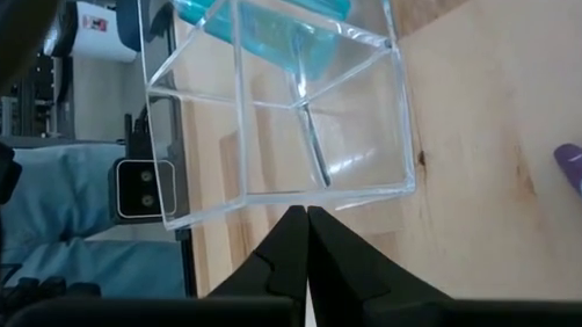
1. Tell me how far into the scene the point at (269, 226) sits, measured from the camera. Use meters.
0.213
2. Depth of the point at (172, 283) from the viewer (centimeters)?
76.8
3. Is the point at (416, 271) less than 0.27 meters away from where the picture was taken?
Yes
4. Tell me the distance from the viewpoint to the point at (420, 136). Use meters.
0.145
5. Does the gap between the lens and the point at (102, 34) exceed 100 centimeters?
Yes
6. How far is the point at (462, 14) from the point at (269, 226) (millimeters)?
139
